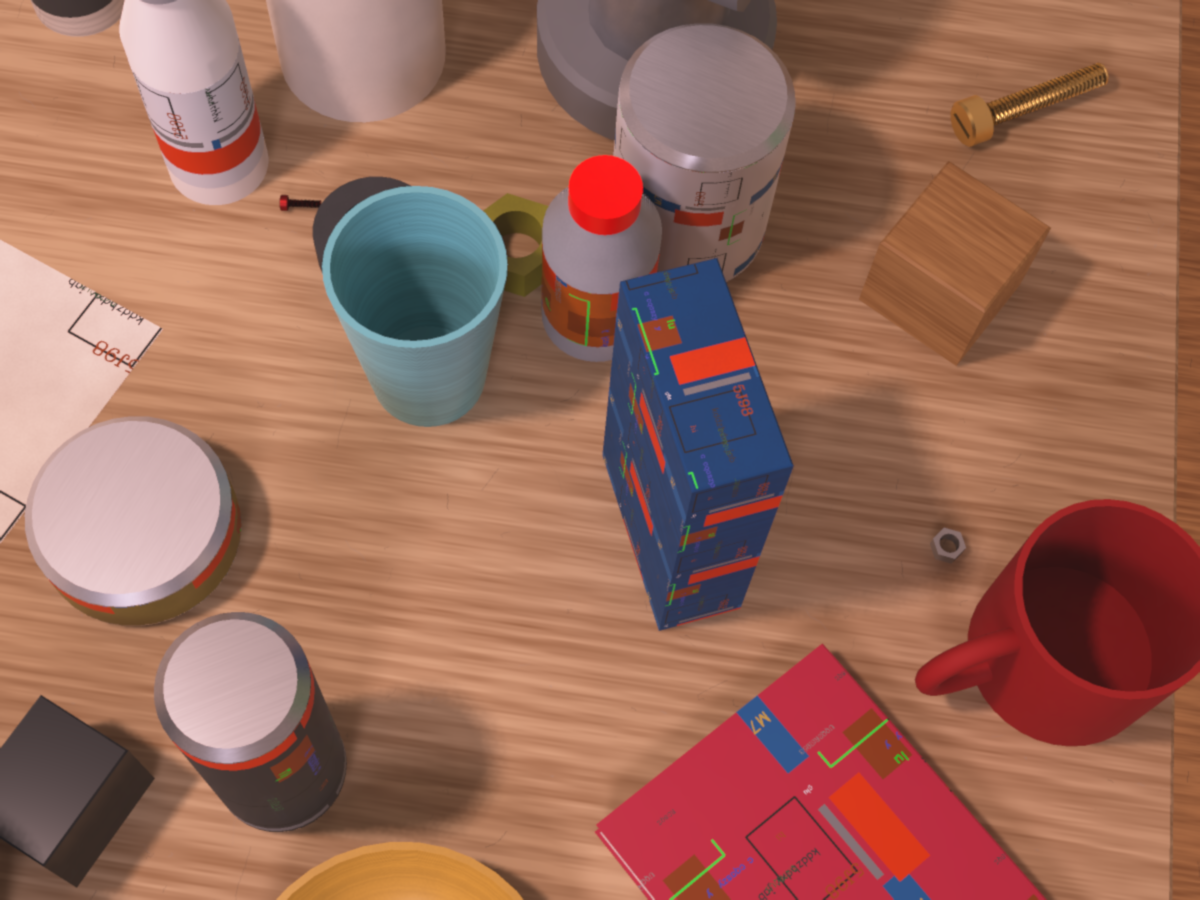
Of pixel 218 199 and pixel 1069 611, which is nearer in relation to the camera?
pixel 1069 611

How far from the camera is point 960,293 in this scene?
29.04 inches

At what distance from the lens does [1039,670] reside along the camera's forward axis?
0.660 m

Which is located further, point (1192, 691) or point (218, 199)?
point (1192, 691)

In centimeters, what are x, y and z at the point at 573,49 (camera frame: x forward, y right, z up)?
(80.4, -1.3, 18.9)

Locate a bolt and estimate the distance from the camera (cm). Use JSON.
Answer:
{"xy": [984, 116], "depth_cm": 81.4}

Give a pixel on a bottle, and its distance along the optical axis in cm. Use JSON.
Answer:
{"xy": [595, 253], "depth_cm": 70.1}

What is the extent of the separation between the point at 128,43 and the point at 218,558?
21.7 centimetres

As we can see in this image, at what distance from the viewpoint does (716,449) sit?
58.7cm

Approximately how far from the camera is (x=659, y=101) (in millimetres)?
705

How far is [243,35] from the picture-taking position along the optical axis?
2.761 ft

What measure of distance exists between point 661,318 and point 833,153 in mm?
259

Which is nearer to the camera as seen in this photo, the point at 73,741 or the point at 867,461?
the point at 73,741

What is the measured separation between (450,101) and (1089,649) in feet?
1.294

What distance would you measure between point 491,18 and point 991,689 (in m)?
0.408

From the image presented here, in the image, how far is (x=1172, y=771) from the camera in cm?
71.6

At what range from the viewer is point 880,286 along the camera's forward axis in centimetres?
77.4

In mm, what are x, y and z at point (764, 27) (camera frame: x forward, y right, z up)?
(813, 79, 202)

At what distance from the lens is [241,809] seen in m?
0.649
